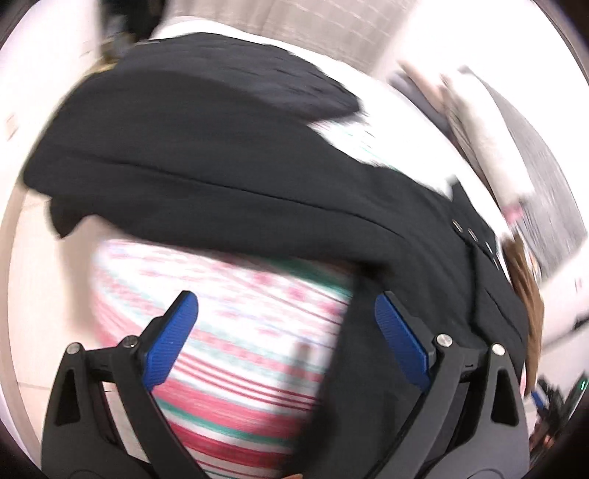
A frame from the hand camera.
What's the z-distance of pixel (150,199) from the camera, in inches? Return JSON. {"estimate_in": 5.3}
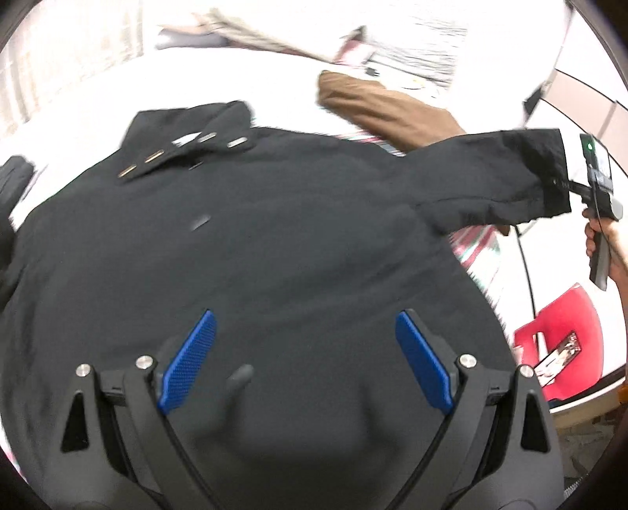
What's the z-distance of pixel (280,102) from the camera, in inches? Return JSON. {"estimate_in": 19.0}
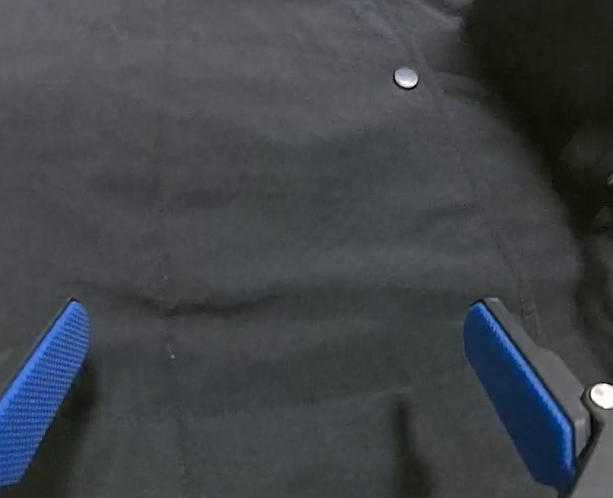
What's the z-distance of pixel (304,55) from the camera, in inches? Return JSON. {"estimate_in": 8.1}
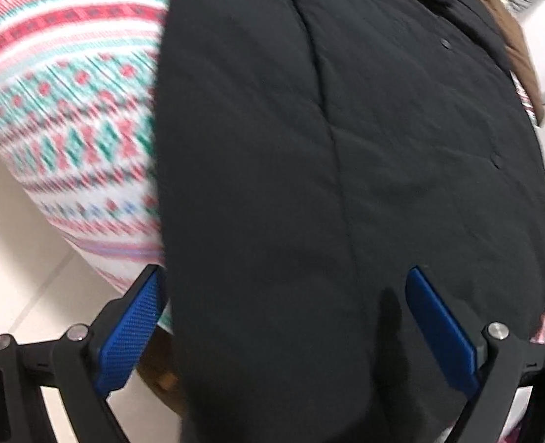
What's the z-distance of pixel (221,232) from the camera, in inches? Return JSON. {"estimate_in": 4.2}
